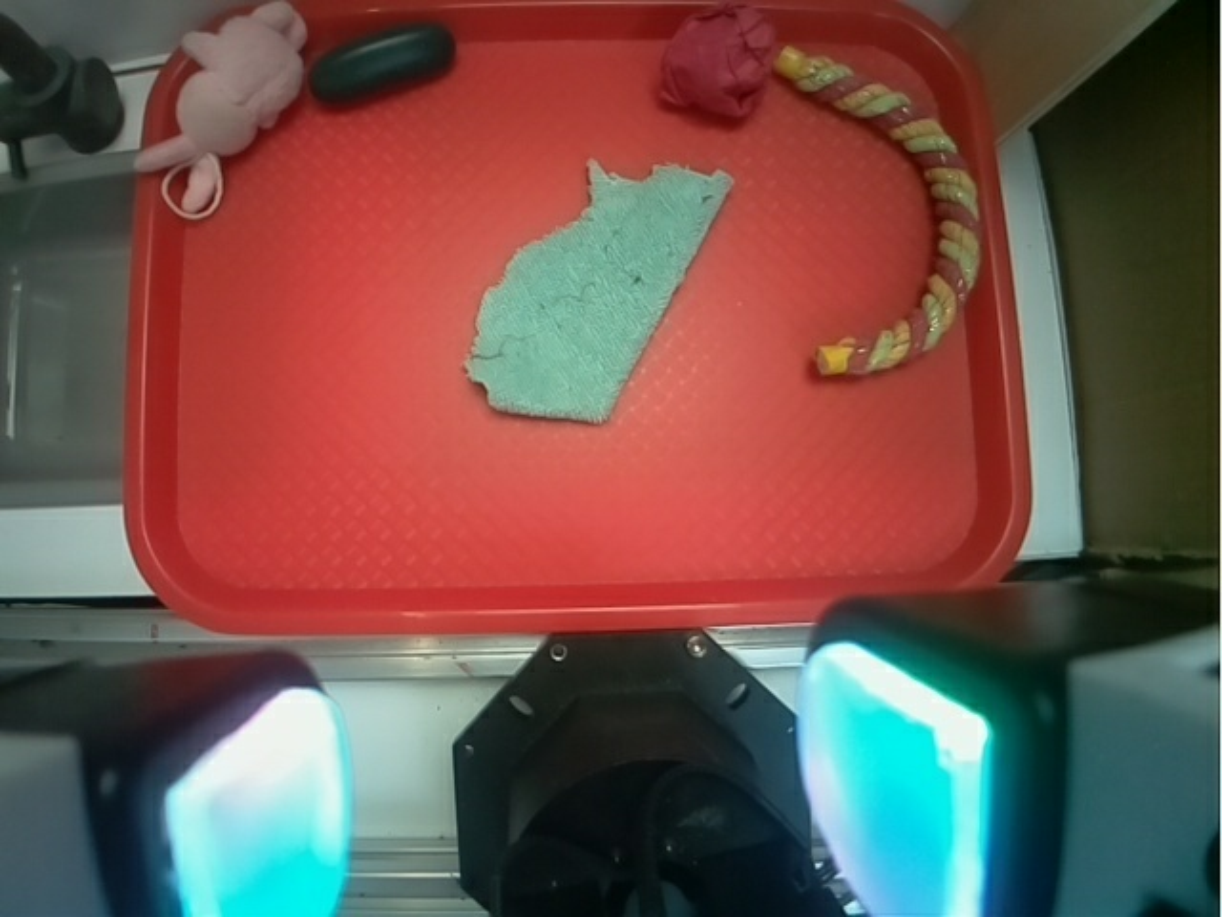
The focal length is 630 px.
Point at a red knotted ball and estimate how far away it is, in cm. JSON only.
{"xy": [715, 62], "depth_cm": 27.3}
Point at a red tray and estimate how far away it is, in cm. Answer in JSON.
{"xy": [575, 554], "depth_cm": 28.6}
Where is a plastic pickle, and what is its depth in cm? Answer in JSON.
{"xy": [382, 62], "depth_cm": 28.7}
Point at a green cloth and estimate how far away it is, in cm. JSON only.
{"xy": [590, 306], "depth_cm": 29.0}
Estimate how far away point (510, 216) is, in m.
0.297
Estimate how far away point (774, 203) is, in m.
0.300
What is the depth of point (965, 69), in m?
0.297
